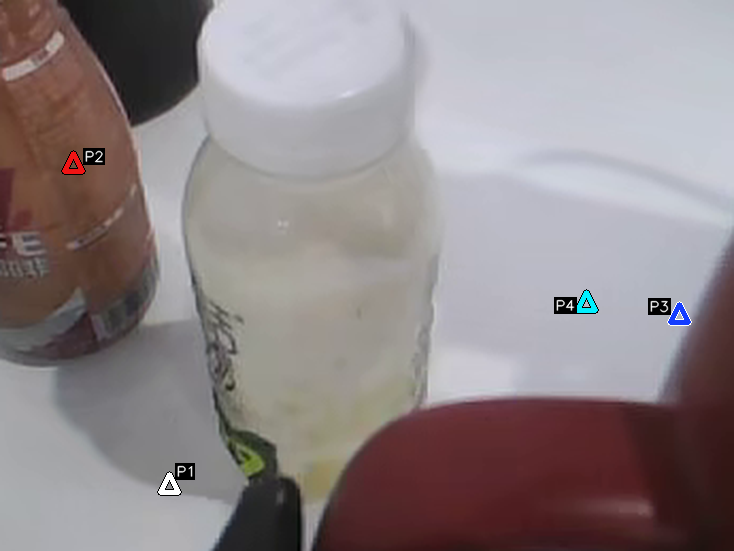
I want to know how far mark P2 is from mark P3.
Approx. 18.3 cm.

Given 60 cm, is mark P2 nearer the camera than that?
Yep.

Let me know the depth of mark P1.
Approx. 28.1 cm.

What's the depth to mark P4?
Approx. 32.4 cm.

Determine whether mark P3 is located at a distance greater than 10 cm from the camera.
Yep.

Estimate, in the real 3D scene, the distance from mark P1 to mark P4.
Approx. 13.7 cm.

